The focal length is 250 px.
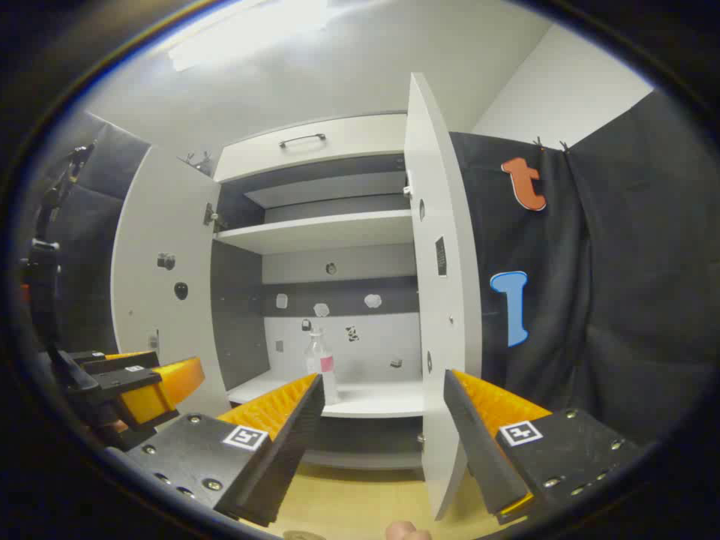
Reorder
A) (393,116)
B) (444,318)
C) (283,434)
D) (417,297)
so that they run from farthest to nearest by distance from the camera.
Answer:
(417,297), (393,116), (444,318), (283,434)

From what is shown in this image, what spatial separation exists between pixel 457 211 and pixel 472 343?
0.13 meters

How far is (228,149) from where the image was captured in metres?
0.55

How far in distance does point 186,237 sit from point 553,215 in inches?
46.11

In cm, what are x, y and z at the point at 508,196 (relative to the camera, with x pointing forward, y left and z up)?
(74.6, -55.6, 32.5)

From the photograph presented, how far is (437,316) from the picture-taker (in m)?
0.28

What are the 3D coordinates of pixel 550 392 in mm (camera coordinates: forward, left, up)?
(654, -794, -594)

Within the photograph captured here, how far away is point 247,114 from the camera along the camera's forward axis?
1.34 m

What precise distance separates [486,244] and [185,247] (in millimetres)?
876

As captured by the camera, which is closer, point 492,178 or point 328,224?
point 328,224

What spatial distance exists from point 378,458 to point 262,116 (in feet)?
7.58

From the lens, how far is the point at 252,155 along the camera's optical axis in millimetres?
526

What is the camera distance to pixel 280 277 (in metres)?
0.77

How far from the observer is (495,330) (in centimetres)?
73.0

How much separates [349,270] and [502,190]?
0.67m

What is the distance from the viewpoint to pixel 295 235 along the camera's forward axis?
58.7 centimetres

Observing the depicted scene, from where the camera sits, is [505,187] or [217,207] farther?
[505,187]

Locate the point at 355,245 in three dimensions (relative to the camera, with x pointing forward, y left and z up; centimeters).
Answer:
(73.7, 1.6, 8.5)

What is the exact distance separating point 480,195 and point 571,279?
516 mm

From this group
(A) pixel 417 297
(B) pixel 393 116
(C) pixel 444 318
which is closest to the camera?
(C) pixel 444 318

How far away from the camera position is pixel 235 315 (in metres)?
0.60

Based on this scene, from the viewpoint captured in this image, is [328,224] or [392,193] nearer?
[328,224]

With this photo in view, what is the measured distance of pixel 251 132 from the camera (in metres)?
1.57
